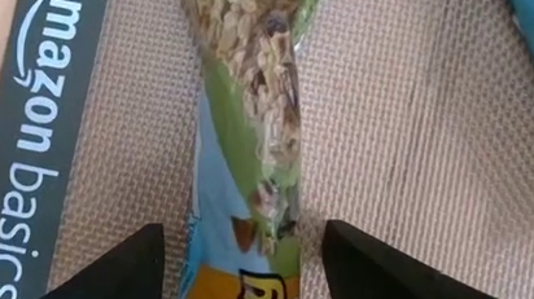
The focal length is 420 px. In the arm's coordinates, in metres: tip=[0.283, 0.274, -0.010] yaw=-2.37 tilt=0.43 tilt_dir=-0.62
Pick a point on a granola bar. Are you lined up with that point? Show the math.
Granola bar: at (253, 179)
Going straight down, the gripper lands at: (246, 238)
Error right in the image: about 0.001 m
Error up in the image: about 0.016 m
Image right, in the arm's axes = (cos(yaw), sin(yaw)) = (cos(-2.37), sin(-2.37)) = (-0.717, -0.697)
Image up, in the arm's axes = (-sin(yaw), cos(yaw)) = (0.697, -0.717)
Move = error right * image right + error up * image up = 0.001 * (-0.717, -0.697) + 0.016 * (0.697, -0.717) = (0.010, -0.012) m
New position = tip + move = (0.283, 0.274) + (0.010, -0.012) = (0.293, 0.262) m
Length of the move = sqrt(0.010^2 + (-0.012)^2) = 0.016 m
Lined up (within 0.02 m)? 0.016 < 0.02, so yes
